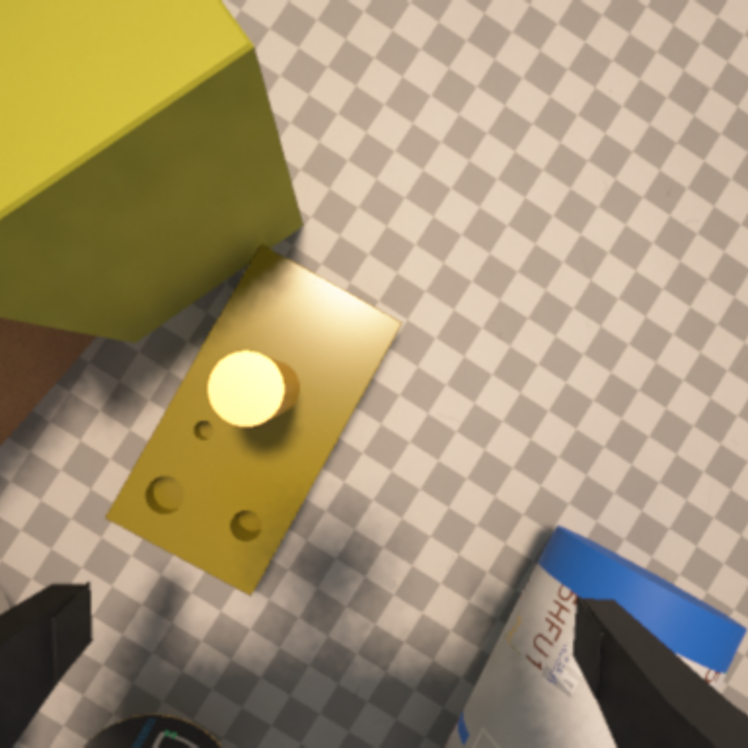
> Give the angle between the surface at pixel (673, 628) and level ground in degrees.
8
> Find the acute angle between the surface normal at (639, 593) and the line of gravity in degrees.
29
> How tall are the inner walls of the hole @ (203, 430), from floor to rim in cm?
0.9
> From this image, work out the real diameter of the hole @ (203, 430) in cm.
0.7
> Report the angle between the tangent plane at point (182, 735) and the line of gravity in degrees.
0
